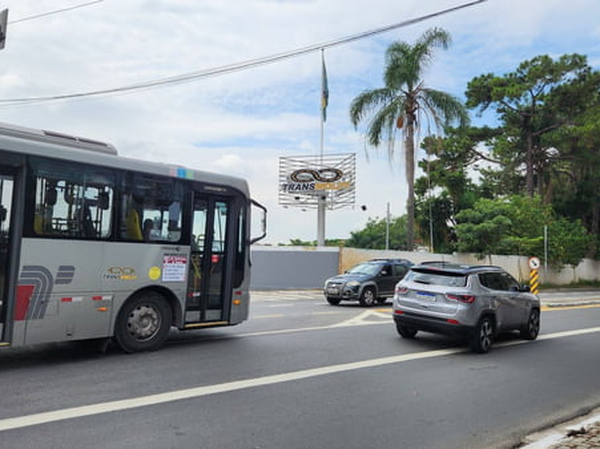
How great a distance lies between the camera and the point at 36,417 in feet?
17.2

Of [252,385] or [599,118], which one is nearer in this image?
[252,385]

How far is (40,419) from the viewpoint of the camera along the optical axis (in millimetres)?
5199

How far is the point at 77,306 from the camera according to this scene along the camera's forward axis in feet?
25.5

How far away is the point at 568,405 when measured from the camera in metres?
6.60

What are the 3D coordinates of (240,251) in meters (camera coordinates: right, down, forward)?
(-1.18, 0.54, 10.24)

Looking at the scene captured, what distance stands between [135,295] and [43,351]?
1745 mm

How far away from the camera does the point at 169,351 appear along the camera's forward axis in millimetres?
8862

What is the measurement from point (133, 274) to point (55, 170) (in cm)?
202

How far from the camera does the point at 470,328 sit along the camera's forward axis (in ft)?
31.9

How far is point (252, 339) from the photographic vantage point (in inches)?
408

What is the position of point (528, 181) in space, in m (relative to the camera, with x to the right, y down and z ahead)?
(17.86, -3.37, 41.18)

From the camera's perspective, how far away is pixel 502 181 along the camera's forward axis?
167ft

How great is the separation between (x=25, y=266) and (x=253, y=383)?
354cm

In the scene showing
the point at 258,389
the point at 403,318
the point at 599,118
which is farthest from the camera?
the point at 599,118

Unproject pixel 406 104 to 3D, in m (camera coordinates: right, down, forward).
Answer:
(6.14, -6.95, 30.33)

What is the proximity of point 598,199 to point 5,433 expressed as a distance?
48.9 meters

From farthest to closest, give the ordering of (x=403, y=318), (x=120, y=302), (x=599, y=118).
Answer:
(x=599, y=118)
(x=403, y=318)
(x=120, y=302)

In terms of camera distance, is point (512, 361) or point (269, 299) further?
point (269, 299)

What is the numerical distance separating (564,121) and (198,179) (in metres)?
37.4

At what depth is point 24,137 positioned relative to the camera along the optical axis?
7713mm

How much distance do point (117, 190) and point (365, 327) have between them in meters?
6.96

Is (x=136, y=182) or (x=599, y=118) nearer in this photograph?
(x=136, y=182)
